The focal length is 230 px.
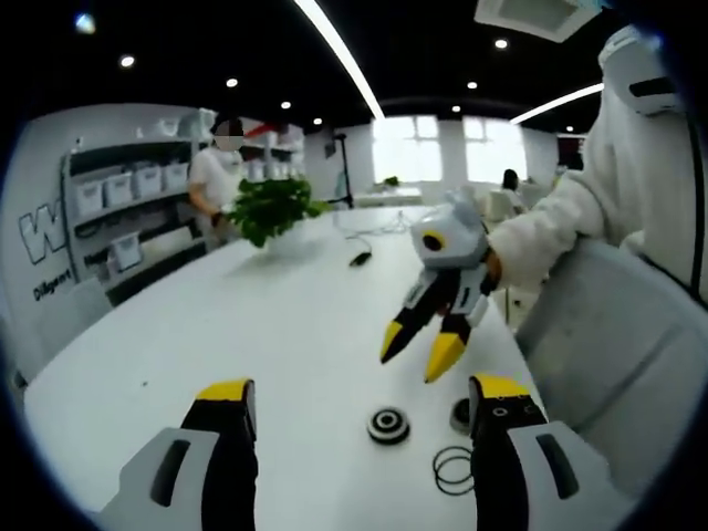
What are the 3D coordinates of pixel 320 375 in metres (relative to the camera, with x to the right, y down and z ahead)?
(-0.052, 0.140, 0.294)

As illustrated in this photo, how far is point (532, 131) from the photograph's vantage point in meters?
3.689

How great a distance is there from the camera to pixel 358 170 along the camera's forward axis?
16.037 feet

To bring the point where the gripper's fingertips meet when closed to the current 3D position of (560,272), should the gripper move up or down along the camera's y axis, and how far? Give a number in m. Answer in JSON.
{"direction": "up", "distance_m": 0.057}

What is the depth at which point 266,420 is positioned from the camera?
0.725ft

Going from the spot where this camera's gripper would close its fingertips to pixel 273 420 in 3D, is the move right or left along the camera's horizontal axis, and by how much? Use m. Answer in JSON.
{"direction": "left", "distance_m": 0.103}

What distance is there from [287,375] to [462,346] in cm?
23.2

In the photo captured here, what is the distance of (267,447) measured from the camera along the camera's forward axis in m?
0.186

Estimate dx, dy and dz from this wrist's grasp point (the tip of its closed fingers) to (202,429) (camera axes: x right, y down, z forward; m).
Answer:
(-0.059, -0.002, -0.060)

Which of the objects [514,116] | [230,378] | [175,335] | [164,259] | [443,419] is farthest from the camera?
[514,116]

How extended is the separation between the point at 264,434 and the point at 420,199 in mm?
3496

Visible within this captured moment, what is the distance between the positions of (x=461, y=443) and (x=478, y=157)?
550.8cm

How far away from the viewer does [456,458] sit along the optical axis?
159mm

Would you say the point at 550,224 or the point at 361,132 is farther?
the point at 361,132

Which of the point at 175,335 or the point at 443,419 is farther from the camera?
the point at 175,335

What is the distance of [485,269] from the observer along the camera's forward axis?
0.224 m

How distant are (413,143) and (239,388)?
538.5 centimetres

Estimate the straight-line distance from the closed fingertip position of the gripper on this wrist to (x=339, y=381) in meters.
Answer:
0.189

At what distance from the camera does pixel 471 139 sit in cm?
418.0

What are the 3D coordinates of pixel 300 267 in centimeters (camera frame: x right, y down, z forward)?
(-18.0, -1.4, 70.9)

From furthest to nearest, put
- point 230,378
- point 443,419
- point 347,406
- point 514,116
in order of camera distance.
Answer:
point 514,116 → point 230,378 → point 347,406 → point 443,419

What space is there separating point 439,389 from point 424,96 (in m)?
4.890

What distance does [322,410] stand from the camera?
0.780ft

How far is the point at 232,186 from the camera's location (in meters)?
1.326

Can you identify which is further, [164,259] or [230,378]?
[164,259]

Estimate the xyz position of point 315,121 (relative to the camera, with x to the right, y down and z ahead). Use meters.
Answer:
(-0.970, -3.380, 4.446)

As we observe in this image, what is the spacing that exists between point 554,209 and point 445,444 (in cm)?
35.2
